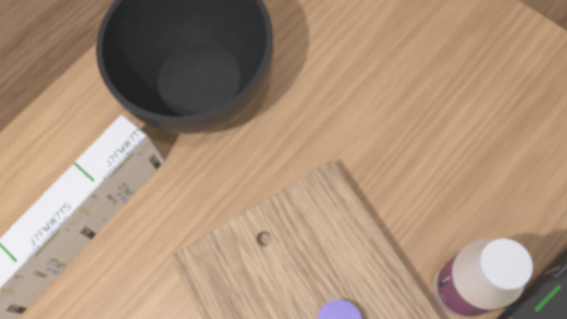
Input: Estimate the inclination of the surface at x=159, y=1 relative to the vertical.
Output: 14 degrees
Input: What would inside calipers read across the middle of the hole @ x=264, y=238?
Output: 0.012 m
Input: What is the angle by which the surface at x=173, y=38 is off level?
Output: 46 degrees
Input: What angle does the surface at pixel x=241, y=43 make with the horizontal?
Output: 50 degrees
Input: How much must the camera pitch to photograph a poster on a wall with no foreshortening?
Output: 71 degrees
